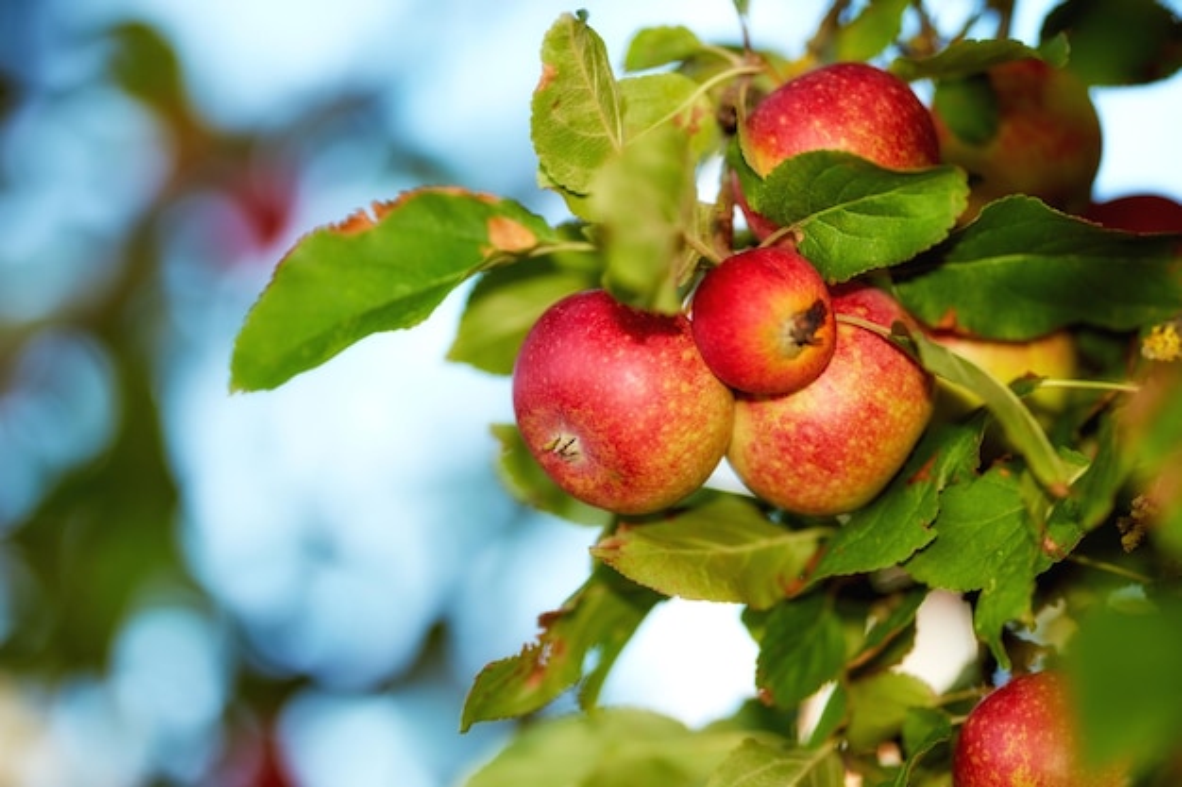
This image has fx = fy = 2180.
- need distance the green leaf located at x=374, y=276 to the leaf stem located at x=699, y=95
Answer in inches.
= 4.9
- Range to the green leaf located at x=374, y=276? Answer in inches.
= 25.1
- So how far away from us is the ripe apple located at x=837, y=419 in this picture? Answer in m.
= 0.635
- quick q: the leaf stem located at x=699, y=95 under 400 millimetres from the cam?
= No
